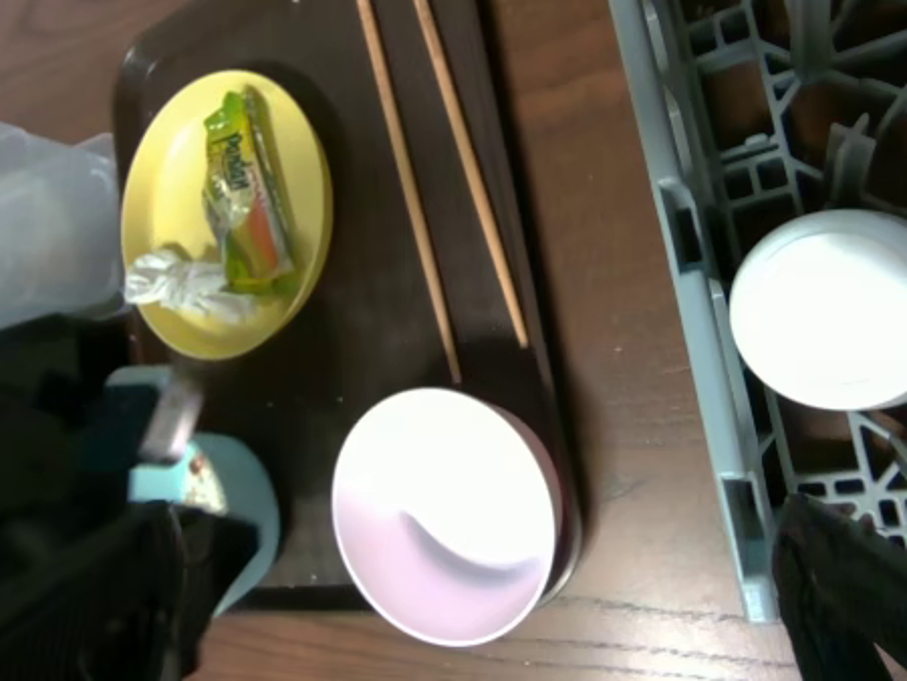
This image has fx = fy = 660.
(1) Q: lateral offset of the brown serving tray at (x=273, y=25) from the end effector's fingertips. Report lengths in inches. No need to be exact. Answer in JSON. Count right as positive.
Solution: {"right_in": -5}
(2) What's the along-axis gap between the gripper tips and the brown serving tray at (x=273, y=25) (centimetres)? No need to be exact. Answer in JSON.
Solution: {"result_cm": 39}
